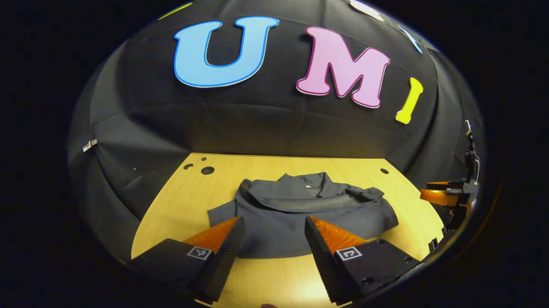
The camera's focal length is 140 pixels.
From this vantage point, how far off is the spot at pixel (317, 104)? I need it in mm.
436 mm

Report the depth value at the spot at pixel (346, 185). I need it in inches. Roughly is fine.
17 in

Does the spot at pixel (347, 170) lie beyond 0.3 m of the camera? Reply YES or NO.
YES

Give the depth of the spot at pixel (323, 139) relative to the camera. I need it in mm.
543 mm

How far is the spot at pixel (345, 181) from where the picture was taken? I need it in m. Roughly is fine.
0.48 m

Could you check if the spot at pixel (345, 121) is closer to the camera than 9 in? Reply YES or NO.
NO

